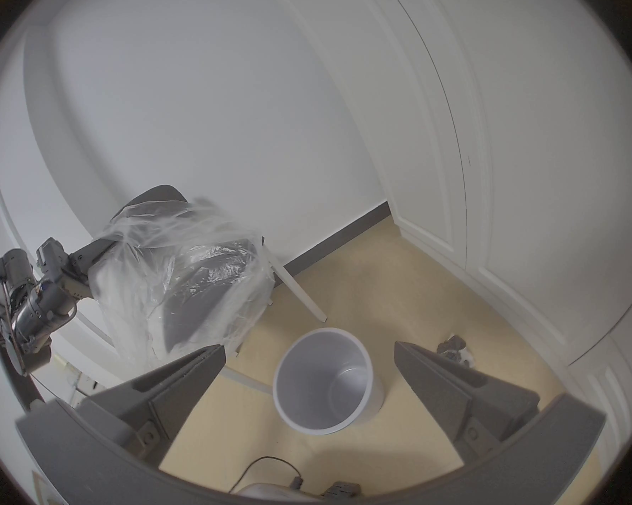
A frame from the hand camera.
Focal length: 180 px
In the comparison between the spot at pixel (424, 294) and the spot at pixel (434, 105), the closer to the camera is the spot at pixel (434, 105).
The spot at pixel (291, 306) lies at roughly eighty-nine centimetres from the camera.
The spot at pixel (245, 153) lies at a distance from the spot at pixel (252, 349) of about ninety centimetres.
